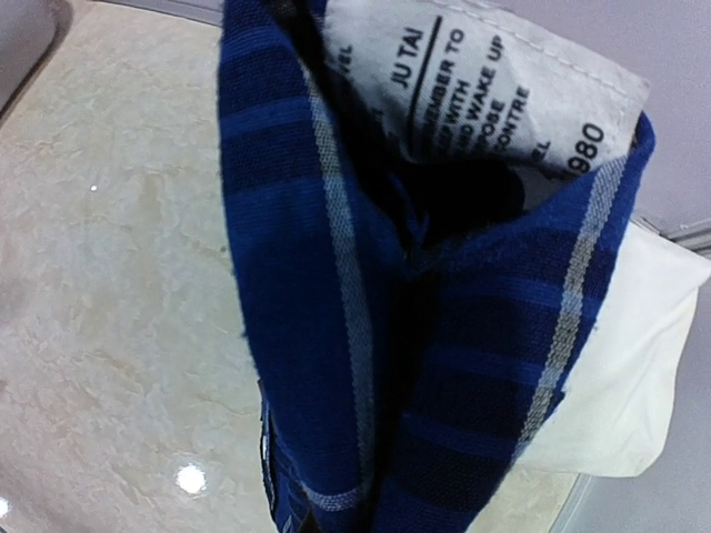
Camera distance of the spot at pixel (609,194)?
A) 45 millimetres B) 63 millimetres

A)

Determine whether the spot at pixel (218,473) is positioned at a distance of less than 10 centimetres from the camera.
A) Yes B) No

B)

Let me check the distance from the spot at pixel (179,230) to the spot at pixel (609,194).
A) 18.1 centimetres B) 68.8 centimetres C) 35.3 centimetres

C)

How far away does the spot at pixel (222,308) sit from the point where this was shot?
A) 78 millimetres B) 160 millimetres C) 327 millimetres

C)

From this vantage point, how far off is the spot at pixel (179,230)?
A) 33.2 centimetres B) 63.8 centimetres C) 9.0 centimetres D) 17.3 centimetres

A)

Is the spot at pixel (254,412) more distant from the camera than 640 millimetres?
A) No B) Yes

A)

